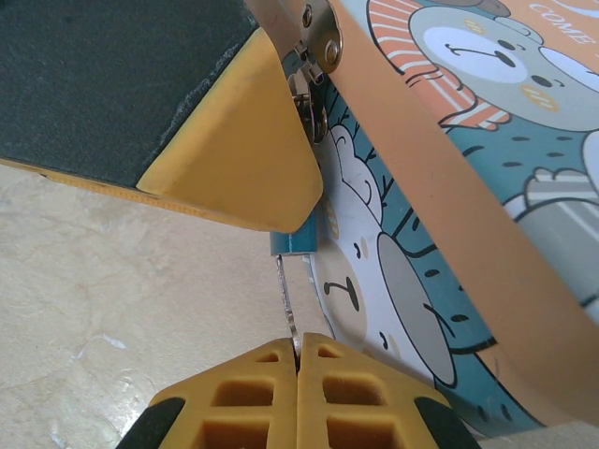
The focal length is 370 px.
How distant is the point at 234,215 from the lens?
0.073 metres

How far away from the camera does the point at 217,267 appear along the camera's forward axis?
0.192 metres

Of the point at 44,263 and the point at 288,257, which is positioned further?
the point at 44,263

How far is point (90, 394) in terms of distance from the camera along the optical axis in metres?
0.175

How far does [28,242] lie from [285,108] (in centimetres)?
22.4

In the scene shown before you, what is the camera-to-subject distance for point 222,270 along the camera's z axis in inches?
7.52

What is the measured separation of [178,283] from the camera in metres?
0.192

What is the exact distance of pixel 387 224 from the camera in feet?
0.245

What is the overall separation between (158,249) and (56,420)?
9.2 cm

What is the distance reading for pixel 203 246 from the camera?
199 mm

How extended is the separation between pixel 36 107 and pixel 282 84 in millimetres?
40

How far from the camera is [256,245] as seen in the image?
0.635 ft

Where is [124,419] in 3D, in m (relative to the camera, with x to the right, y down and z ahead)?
(-0.079, 0.090, 0.167)

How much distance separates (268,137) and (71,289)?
185 millimetres

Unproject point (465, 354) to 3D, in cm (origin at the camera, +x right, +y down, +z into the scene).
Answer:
(2.8, 2.2, 6.0)

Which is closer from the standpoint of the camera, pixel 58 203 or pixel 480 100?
pixel 480 100

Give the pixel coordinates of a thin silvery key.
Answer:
(286,299)
